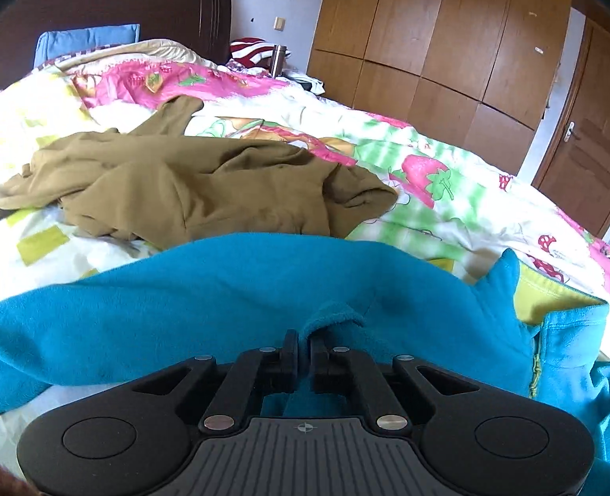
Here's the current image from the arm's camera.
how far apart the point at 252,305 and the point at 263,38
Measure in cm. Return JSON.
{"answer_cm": 185.9}
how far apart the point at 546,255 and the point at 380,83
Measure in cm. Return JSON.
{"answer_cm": 183.2}
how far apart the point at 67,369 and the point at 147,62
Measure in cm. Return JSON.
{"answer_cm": 89.9}
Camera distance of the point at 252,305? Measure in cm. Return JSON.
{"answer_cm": 18.3}
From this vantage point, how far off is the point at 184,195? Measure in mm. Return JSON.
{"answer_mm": 247}
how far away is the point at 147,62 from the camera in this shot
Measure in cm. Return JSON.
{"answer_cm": 66.6}
